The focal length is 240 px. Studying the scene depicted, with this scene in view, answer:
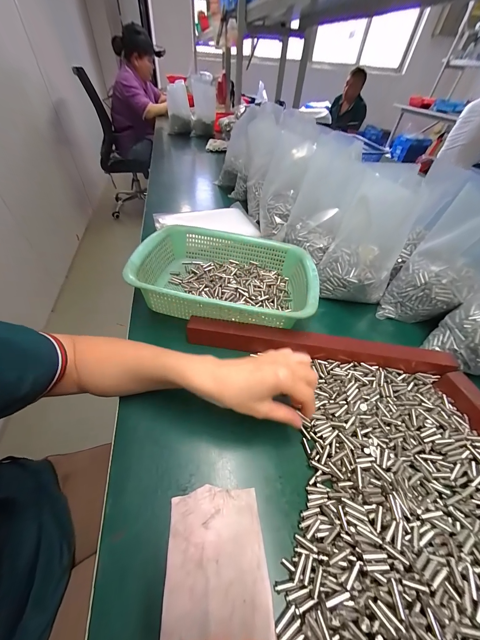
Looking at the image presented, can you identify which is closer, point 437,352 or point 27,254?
point 437,352

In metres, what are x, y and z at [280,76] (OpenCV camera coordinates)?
(0.213, -1.275, 1.271)

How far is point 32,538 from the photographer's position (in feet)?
1.017

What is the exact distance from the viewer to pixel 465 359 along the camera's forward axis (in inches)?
14.44

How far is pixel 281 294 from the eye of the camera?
1.494 feet

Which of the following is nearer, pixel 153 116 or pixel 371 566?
pixel 371 566

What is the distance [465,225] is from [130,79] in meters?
2.107

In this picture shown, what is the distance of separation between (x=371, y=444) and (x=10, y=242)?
180.1 cm

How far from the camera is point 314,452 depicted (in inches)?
10.96

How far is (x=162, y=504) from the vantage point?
0.239m

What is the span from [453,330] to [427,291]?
75mm

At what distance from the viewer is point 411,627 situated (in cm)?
18.2

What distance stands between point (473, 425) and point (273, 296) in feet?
1.069

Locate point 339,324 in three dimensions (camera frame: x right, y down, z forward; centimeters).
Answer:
(20.9, 1.0, 51.0)

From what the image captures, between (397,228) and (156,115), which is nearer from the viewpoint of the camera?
(397,228)

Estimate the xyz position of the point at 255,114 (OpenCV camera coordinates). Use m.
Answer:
(0.042, -0.566, 0.669)

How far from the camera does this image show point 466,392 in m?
0.320

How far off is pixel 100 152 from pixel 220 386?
96.39 inches

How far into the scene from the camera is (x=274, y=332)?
36.7 cm

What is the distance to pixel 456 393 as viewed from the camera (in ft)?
1.072

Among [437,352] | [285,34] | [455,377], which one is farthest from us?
[285,34]

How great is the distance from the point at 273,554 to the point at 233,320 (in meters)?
0.266

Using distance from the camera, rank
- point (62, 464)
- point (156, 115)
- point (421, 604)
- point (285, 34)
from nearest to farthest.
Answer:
point (421, 604) → point (62, 464) → point (285, 34) → point (156, 115)
